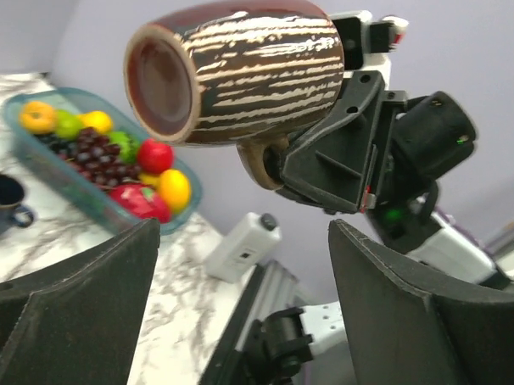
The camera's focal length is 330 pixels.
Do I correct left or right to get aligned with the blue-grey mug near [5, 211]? Left
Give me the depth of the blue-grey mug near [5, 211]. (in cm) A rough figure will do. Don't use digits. Forty-three centimetres
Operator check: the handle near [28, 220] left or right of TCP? Left
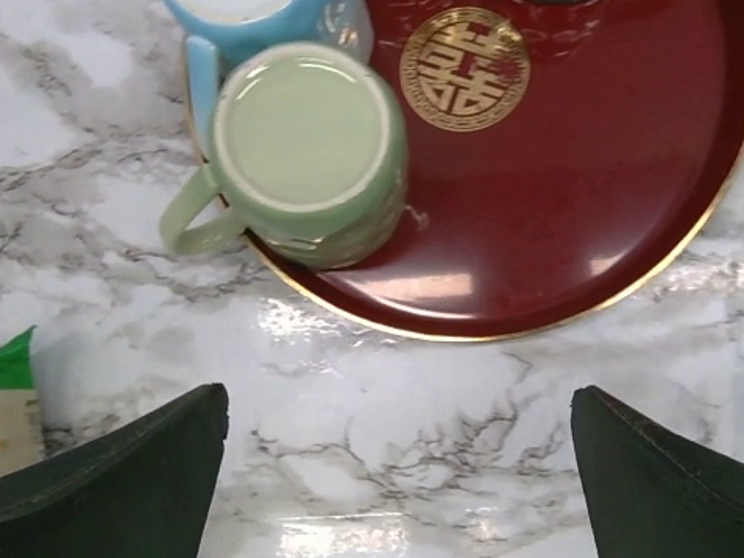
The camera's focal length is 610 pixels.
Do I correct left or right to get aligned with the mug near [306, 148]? Left
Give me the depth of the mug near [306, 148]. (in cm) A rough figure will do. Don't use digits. Twenty-five centimetres
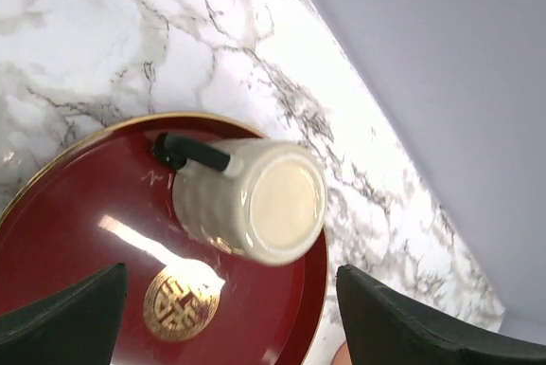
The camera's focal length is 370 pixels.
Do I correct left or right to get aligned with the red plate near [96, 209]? Left
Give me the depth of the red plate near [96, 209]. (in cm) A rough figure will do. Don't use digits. Twenty-six centimetres
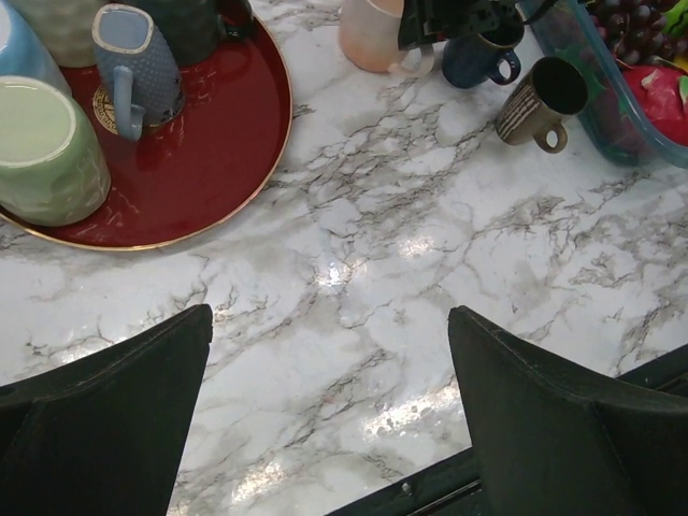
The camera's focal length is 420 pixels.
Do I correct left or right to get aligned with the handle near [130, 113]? Left
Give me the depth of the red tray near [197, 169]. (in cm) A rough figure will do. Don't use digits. Forty centimetres
